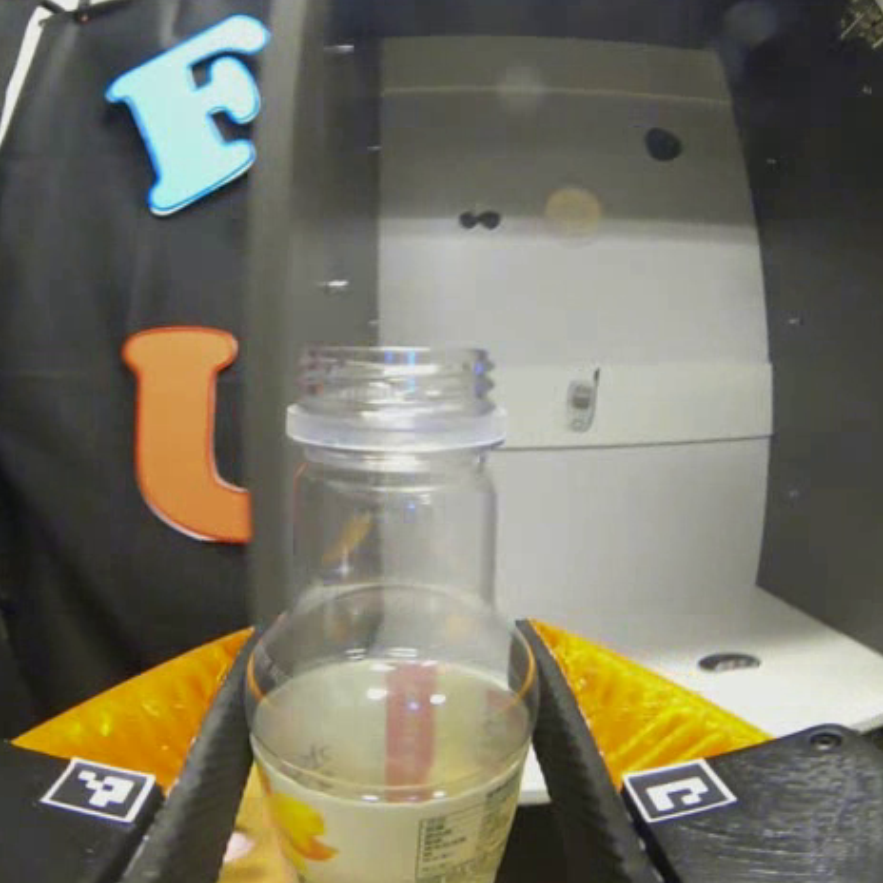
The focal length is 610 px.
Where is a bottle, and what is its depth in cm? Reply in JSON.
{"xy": [392, 415], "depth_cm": 9.8}
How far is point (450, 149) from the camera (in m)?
0.505
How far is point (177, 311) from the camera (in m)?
0.691
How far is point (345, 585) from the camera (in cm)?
10.1
